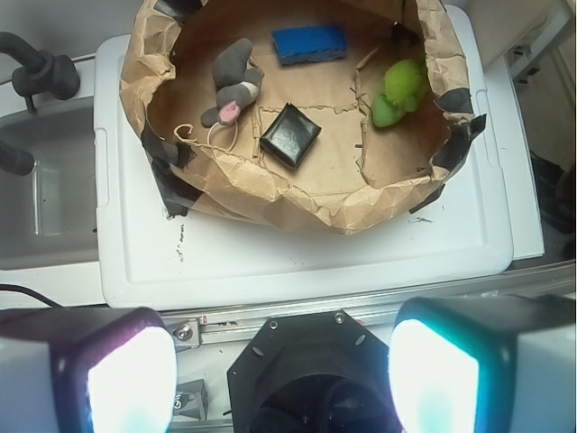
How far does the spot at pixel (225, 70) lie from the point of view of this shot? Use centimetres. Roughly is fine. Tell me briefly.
Along the camera's viewing axis, the spot at pixel (225, 70) is 26 centimetres out.
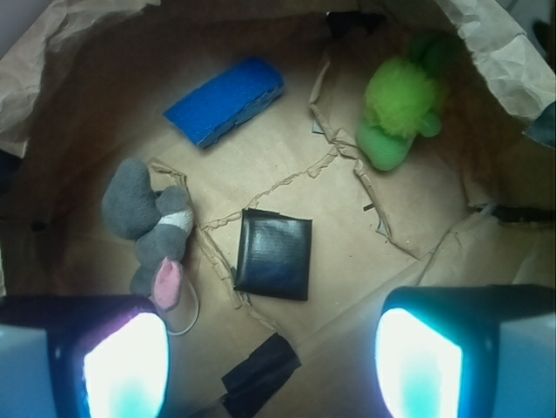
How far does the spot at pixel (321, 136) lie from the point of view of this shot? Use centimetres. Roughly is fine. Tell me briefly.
Along the camera's viewing axis, the spot at pixel (321, 136) is 19 centimetres out.
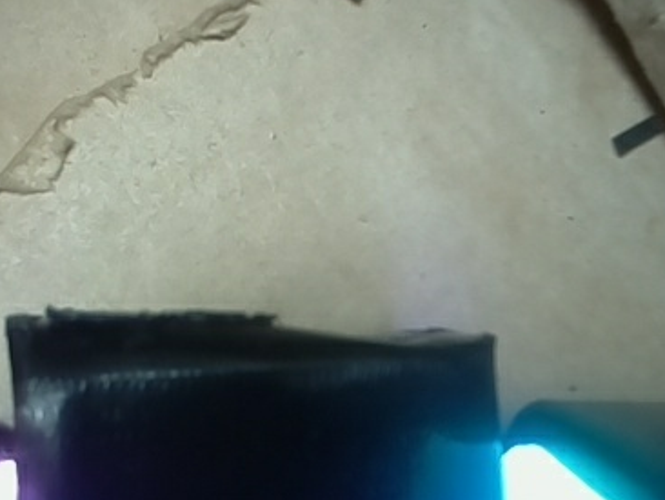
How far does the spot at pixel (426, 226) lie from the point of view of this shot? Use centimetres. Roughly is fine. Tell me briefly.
Along the camera's viewing axis, the spot at pixel (426, 226) is 8 centimetres out.
